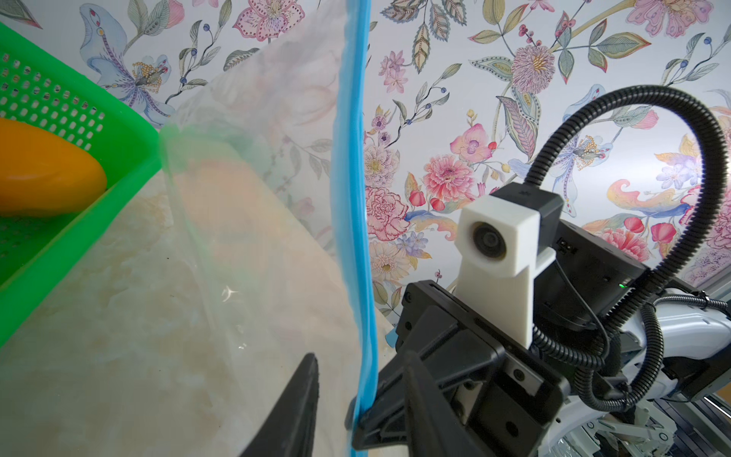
distance from fingertips to the green basket near 62,235: 0.194 meters
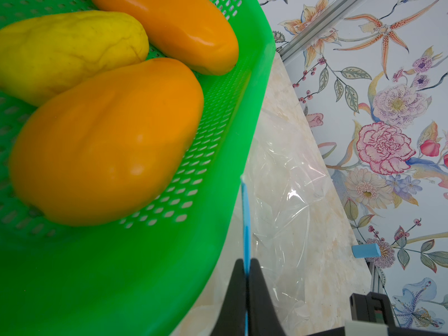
distance from fingertips to the smaller yellow mango near 44,54: 0.149 meters
